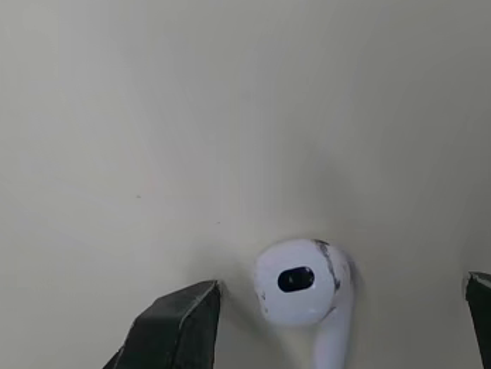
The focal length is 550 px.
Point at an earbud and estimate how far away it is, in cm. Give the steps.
Pixel: (304, 274)
Edges: (267, 318), (350, 318)
Size in the image = 350 - 267 = 83 px
True size ≈ 1.6 cm
Distance from the camera = focal length * true size / size in the image = 550 * 1.6 / 83 = 10.6 cm
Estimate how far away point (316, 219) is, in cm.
10.5
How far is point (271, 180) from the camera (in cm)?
10.3
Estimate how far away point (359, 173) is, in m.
0.103
